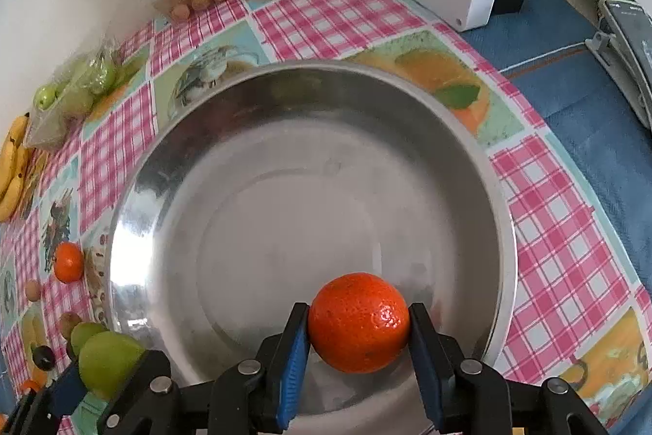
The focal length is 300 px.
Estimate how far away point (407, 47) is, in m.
0.193
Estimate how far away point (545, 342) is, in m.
0.132
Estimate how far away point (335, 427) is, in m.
0.134
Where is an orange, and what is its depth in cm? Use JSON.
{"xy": [358, 316], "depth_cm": 10.2}
